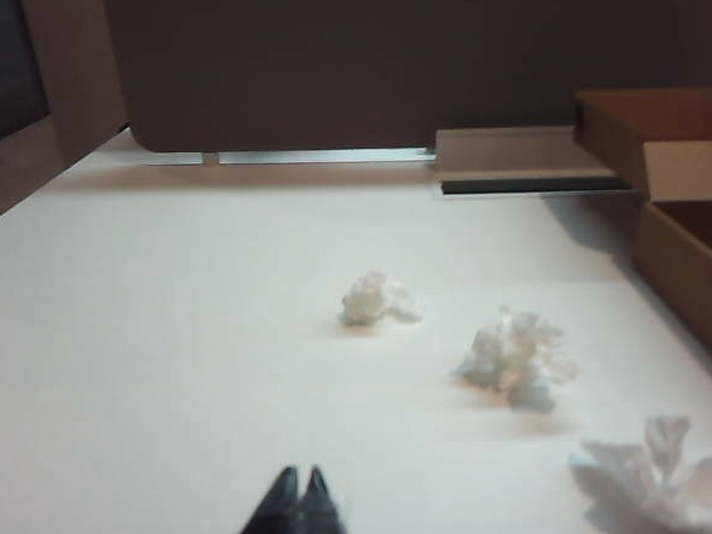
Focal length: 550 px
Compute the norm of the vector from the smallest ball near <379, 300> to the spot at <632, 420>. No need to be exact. 18 cm
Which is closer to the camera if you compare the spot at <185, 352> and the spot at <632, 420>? the spot at <632, 420>
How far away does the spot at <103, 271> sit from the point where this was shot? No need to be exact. 52 cm
